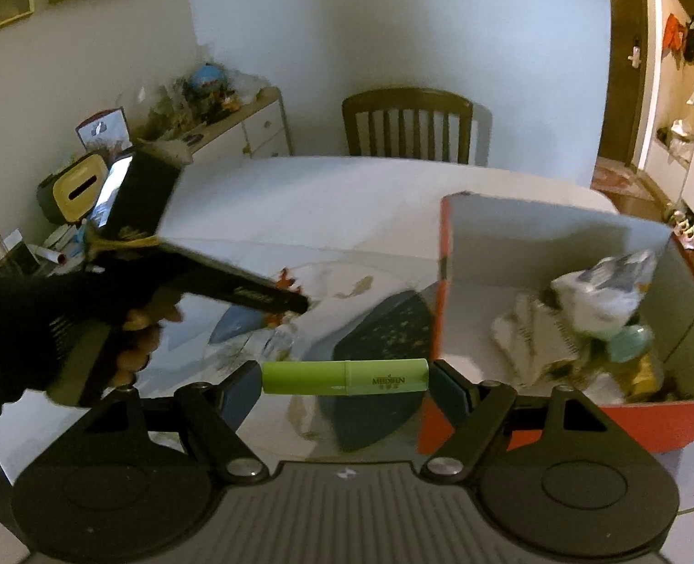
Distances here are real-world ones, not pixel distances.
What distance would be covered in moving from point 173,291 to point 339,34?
4.024 ft

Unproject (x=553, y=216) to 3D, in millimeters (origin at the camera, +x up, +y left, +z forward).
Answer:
(65, -205, 291)

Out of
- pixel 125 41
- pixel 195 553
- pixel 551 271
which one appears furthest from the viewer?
pixel 125 41

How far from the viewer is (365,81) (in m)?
1.125

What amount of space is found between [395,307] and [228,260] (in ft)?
0.812

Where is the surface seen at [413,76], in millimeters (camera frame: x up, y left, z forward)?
(746, -241, 1064)

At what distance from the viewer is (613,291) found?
205 mm

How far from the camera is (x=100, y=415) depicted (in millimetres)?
65

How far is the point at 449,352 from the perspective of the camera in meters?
0.309

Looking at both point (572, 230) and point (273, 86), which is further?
point (273, 86)

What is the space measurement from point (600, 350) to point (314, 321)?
28.8 cm

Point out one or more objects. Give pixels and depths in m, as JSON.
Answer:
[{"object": "wooden chair", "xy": [410, 99], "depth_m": 1.042}, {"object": "green tube", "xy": [345, 376], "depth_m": 0.144}, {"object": "cluttered sideboard", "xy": [239, 122], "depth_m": 1.014}]

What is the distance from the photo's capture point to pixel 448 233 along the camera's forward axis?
0.275 metres

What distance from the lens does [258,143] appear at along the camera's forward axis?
3.764 ft

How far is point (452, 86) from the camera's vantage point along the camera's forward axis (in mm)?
1051

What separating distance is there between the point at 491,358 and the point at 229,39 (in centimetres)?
147.5

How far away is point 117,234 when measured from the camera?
0.167 m
